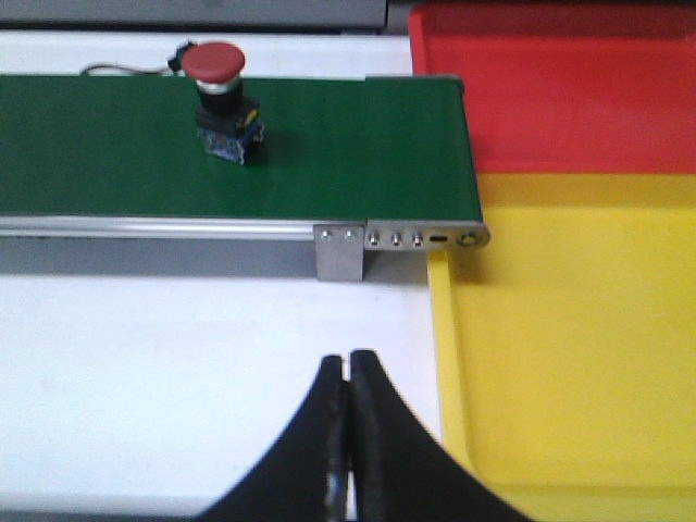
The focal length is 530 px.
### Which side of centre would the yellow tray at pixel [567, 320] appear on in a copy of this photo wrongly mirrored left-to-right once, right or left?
left

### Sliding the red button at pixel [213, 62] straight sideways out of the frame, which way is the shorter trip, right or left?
left

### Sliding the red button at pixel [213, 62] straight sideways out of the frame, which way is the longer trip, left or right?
right

